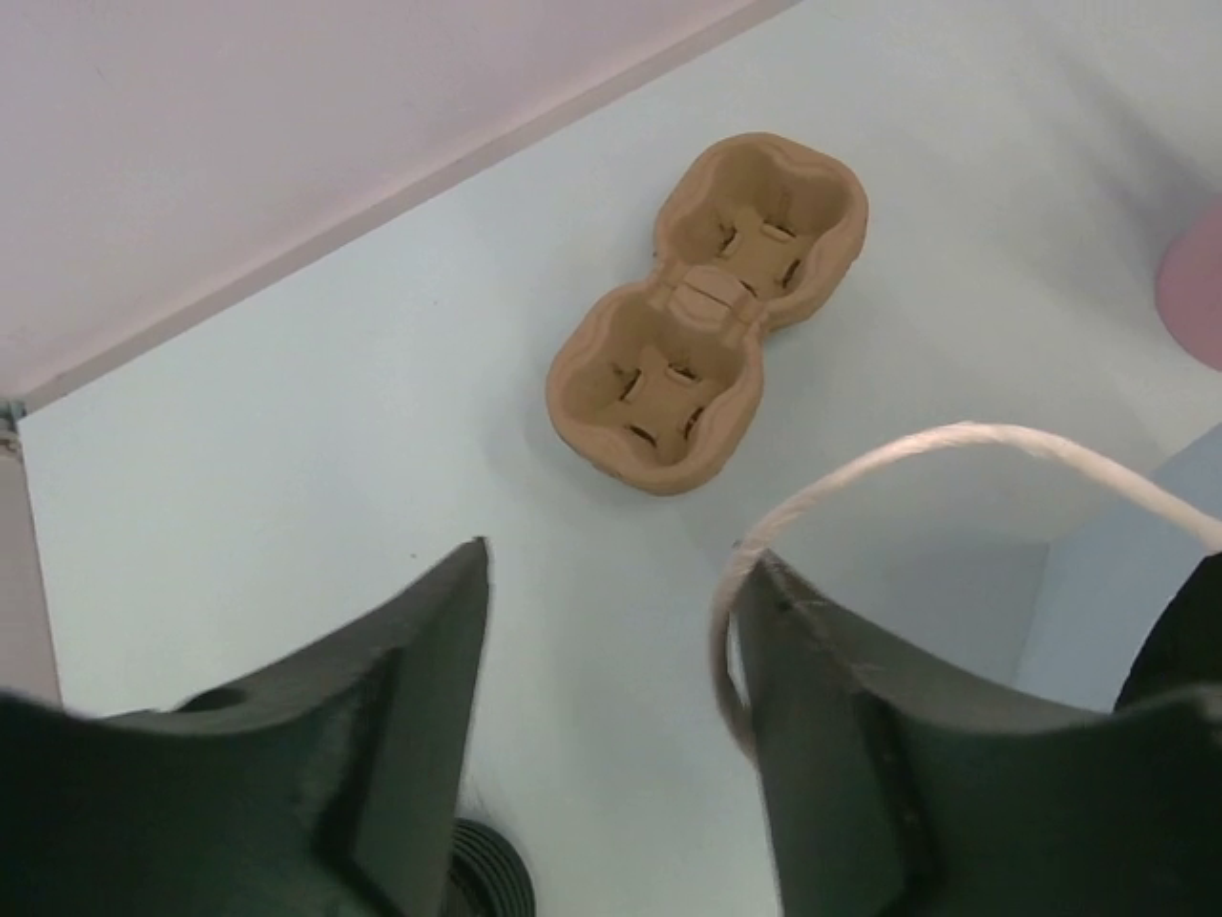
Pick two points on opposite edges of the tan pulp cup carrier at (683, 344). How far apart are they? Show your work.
Real size ≈ 21.2 cm
Opposite edges: (601, 469), (812, 151)
Size in pixels = sqrt((812 - 601)^2 + (469 - 151)^2) = 382 px
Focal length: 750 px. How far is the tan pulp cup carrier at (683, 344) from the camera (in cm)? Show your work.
Depth = focal length * real size / size in pixels = 750 * 21.2 / 382 = 41.6 cm
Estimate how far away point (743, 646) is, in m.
0.139
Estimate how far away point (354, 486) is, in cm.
47.9
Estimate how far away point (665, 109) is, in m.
0.515
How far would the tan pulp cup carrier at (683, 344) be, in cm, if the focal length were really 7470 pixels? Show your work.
Depth = focal length * real size / size in pixels = 7470 * 21.2 / 382 = 414.6 cm
